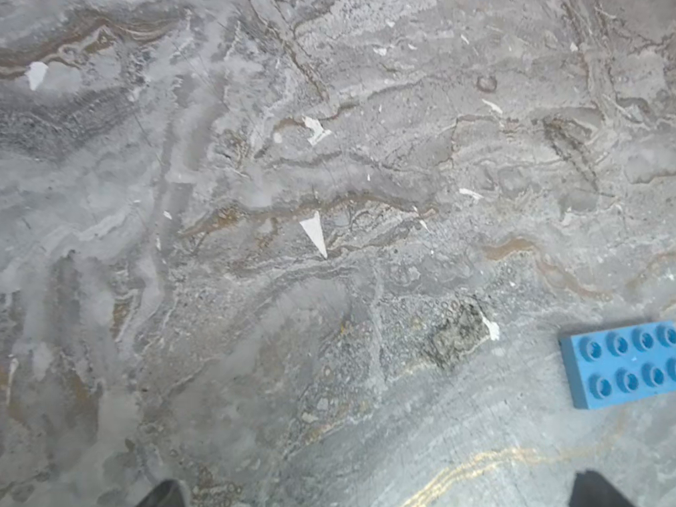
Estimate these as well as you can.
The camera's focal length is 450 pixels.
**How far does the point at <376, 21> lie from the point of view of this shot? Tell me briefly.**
The point at <376, 21> sits about 9.5 inches away.

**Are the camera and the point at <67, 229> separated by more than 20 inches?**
no

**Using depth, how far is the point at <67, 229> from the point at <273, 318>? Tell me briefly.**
It's about 3.4 inches.

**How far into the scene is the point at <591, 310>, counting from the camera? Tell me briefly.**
I'd say 8.7 inches.

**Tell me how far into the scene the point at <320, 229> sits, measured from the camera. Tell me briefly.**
About 8.1 inches from the camera.

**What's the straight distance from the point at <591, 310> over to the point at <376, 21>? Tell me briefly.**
It's about 7.2 inches.

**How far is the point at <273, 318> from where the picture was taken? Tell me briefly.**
Roughly 7.5 inches.

